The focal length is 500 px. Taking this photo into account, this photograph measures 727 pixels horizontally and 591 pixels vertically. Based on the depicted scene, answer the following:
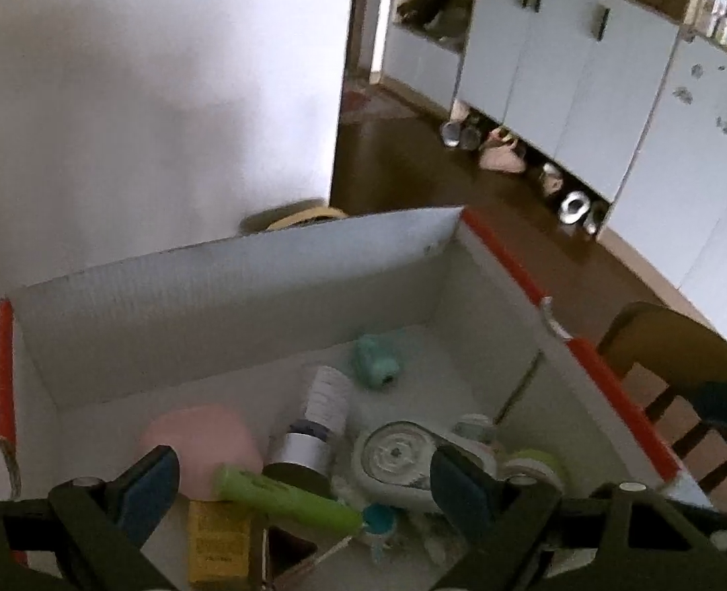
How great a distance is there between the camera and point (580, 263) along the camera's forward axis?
73.75 inches

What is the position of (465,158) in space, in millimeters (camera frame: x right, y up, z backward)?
(495, 657, -2335)

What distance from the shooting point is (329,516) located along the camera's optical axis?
22.7cm

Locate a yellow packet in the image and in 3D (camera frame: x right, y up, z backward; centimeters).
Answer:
(216, 540), at (-6.9, -11.8, -21.4)

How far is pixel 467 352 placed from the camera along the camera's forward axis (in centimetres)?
34.3

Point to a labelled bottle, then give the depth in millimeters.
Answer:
[321, 417], 270 millimeters

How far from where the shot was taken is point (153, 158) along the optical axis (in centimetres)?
98.6

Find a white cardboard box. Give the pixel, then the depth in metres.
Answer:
[244, 303], 0.291 metres

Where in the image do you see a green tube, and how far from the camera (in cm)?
(287, 496), 22.4 cm

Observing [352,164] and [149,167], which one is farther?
[352,164]

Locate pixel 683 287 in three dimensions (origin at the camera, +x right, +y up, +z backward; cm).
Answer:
(126.0, 5.2, -168.6)

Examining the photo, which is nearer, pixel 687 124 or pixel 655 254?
pixel 687 124

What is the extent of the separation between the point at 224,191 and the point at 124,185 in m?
0.253

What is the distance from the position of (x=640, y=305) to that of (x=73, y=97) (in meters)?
0.970

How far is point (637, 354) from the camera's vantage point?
45.9 cm

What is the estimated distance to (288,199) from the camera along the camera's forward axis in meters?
1.288

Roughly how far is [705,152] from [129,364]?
74.13 inches

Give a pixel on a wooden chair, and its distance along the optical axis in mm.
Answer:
[701, 369], 416 mm

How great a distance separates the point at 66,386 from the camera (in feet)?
0.859

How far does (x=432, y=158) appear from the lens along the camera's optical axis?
7.494 feet

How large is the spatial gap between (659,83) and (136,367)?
1929 mm

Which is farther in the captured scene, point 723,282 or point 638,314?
point 723,282
